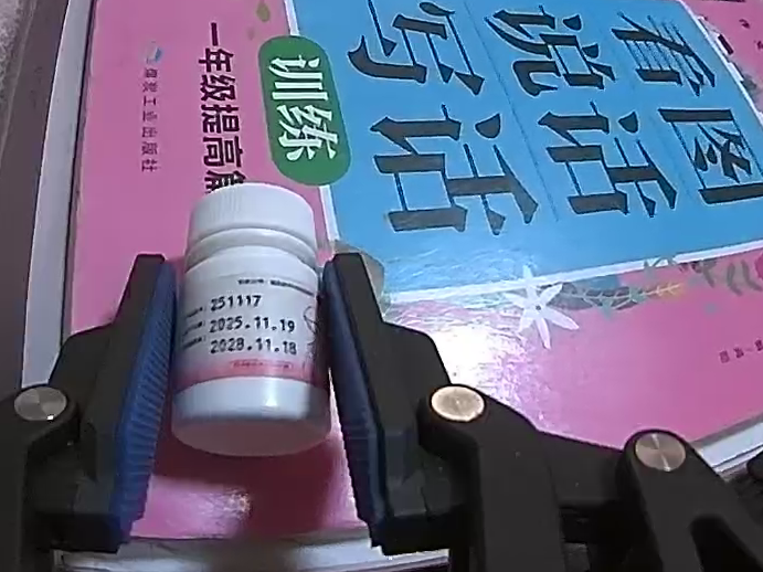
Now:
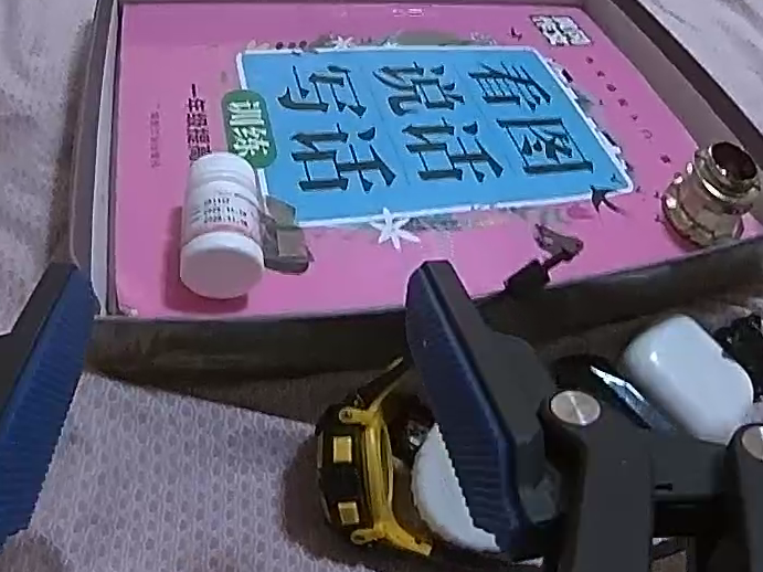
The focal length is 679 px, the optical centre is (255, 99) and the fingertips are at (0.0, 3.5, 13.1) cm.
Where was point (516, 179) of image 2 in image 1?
[694, 212]
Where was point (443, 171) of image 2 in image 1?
[602, 197]
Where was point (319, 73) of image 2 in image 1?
[409, 14]
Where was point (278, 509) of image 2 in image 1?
out of view
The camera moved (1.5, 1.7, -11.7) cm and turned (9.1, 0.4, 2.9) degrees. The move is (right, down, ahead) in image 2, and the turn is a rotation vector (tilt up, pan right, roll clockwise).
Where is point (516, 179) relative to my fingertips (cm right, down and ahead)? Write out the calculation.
Same point in image 1: (694, 212)
Lens distortion: too large to triangulate
Depth by eye ≈ 27.5 cm
Right of the camera ≈ 11.2 cm
Down from the camera ≈ 3.4 cm
Offset = (right, down, depth) − fingertips = (11.2, 3.4, 27.5) − (0.0, 3.5, 13.1) = (11.2, -0.1, 14.4) cm
Is that point where the fingertips would close? no
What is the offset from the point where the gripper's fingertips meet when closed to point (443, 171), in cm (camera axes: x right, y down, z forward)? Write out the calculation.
Same point in image 1: (602, 197)
Lens distortion: too large to triangulate
Depth by eye ≈ 27.7 cm
Right of the camera ≈ 7.9 cm
Down from the camera ≈ 3.0 cm
Offset = (right, down, depth) − fingertips = (7.9, 3.0, 27.7) − (0.0, 3.5, 13.1) = (7.9, -0.5, 14.6) cm
Is that point where the fingertips would close? no
